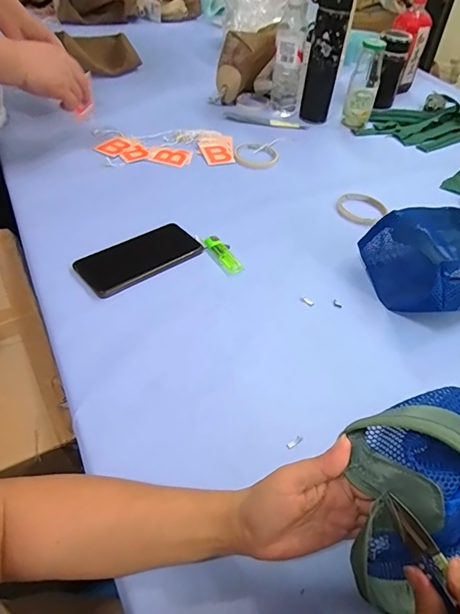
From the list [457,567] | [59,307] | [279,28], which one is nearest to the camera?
[457,567]

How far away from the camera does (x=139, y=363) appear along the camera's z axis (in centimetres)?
45.8

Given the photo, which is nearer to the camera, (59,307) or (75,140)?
(59,307)

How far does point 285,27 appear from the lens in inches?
36.12

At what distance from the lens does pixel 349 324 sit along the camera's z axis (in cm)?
52.4

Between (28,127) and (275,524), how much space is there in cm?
87.2

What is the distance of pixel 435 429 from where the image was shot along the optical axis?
0.853ft

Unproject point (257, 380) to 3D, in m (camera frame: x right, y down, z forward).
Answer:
(0.034, 0.087, 0.472)

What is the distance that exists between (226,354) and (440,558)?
0.977 feet

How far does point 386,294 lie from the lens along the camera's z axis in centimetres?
55.6

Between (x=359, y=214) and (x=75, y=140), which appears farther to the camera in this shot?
(x=75, y=140)

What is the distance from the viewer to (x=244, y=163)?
817mm

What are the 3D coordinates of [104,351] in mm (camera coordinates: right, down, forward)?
(-141, 52, 467)

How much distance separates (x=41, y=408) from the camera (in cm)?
46.7

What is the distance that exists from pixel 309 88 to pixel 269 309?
63.7 centimetres

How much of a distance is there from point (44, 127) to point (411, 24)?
906 millimetres

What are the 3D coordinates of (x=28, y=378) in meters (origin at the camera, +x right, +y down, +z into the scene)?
(-0.239, 0.086, 0.495)

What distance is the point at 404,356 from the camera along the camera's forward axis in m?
0.49

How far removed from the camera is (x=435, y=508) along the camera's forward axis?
24.9cm

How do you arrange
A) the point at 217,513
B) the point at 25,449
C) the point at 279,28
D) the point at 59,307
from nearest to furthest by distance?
the point at 217,513
the point at 25,449
the point at 59,307
the point at 279,28

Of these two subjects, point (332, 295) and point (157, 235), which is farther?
point (157, 235)

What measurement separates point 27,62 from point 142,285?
0.44m

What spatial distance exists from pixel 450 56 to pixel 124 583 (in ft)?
7.80
